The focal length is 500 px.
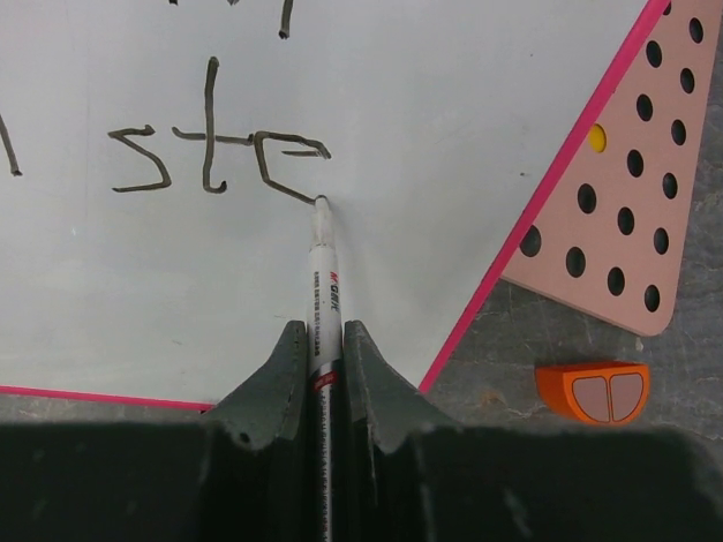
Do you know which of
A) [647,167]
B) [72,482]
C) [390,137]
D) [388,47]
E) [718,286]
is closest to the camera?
[72,482]

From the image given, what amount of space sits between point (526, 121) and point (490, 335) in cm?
20.1

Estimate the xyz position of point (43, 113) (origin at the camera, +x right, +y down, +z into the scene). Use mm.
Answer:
(-103, -51, 155)

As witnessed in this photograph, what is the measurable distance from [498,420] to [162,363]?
223 mm

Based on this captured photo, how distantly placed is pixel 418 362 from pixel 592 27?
169mm

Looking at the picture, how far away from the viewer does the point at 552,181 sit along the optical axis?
191 millimetres

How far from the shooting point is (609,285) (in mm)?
344

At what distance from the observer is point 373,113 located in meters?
0.165

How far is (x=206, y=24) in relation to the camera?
0.465 feet

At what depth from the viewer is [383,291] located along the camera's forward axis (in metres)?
0.223

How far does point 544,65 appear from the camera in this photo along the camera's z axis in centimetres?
15.9

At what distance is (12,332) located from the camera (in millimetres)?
225

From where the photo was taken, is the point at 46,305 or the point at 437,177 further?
the point at 46,305

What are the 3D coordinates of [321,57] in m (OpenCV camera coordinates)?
(-0.012, -0.065, 0.151)

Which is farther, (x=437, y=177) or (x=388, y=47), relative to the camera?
(x=437, y=177)

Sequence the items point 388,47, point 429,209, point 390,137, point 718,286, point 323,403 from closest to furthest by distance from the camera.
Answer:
point 323,403, point 388,47, point 390,137, point 429,209, point 718,286

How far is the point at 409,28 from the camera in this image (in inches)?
5.83

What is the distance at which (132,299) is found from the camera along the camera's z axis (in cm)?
21.5

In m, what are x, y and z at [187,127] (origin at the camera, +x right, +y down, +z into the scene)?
(-0.058, -0.048, 0.162)

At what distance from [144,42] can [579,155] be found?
27.7 centimetres

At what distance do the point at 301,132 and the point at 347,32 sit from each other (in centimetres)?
3.5

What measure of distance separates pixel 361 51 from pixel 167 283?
12.4 cm

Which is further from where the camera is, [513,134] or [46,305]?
[46,305]
